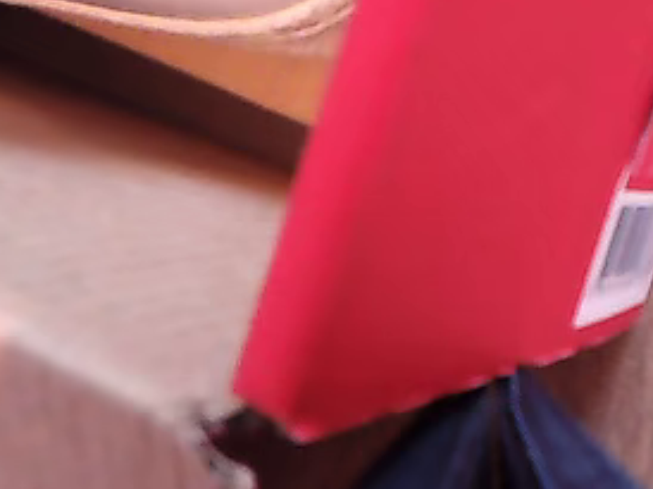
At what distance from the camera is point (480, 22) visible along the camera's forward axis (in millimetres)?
90

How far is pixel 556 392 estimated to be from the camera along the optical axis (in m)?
0.193

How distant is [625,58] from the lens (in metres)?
0.125

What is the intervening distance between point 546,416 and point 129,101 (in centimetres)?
15.0

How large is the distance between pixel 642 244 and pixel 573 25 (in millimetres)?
67

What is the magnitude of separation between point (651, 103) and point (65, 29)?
0.482 feet

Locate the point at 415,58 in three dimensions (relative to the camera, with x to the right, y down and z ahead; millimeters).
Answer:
(7, -15, 83)

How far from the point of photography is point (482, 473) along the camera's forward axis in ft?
0.370

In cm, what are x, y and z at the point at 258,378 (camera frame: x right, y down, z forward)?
(-0.5, 1.1, 8.8)

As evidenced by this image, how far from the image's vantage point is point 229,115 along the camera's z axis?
0.741 feet

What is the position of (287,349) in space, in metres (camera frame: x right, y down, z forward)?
(-0.003, 0.008, 0.087)

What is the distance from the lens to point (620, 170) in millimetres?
140

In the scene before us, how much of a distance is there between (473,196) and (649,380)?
3.84 inches

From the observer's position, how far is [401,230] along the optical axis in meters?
0.092

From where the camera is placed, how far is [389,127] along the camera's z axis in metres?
0.084

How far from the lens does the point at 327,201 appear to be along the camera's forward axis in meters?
0.084
